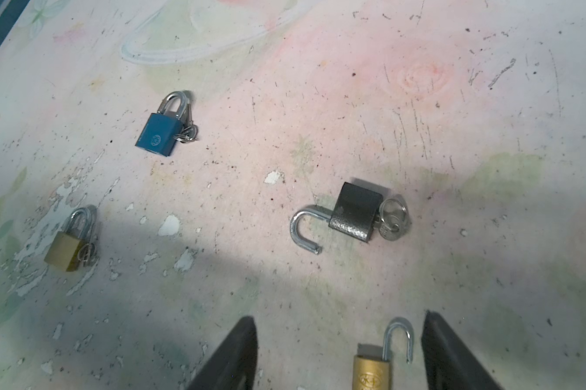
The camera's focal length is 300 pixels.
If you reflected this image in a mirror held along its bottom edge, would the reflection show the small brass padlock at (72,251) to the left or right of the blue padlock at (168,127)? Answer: left
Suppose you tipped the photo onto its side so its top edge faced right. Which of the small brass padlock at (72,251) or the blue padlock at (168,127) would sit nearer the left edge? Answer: the small brass padlock
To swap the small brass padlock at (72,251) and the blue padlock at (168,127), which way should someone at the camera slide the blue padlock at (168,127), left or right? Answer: left
